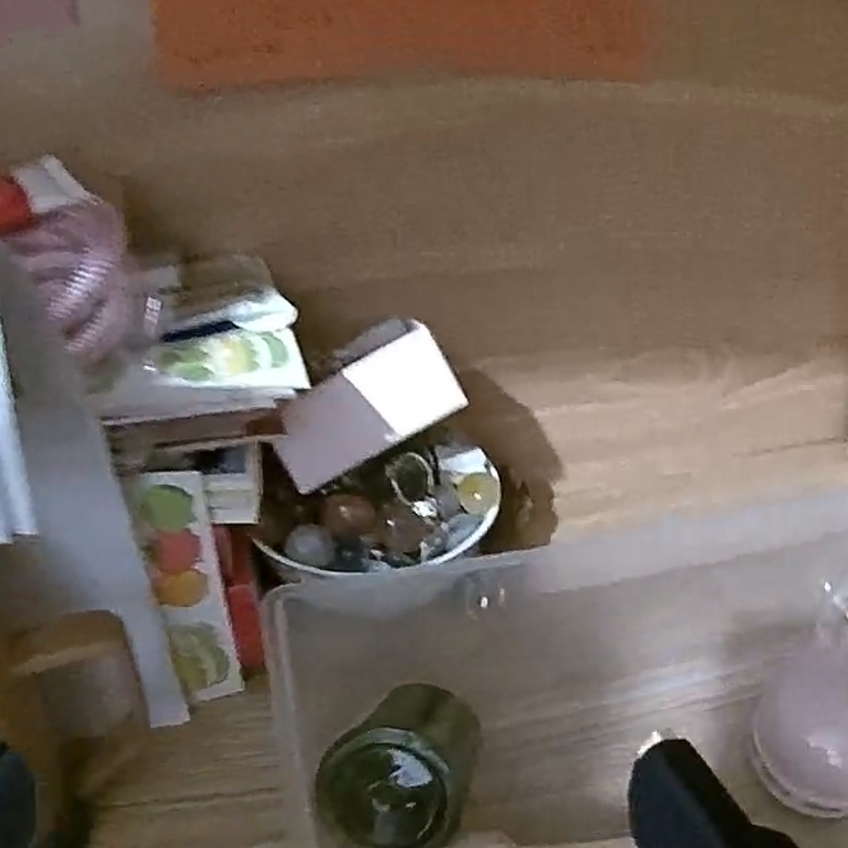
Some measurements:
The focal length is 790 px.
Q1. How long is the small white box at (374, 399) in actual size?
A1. approx. 0.070m

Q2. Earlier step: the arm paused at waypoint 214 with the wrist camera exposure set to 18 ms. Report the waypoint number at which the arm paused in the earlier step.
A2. Waypoint 214

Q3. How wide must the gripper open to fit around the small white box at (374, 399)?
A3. approx. 0.034m

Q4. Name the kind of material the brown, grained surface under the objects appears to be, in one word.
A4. Wood

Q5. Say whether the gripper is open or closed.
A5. It looks open

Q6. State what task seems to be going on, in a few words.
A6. Possibly picking up or sorting tabletop items

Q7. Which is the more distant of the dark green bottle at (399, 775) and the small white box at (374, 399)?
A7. the small white box

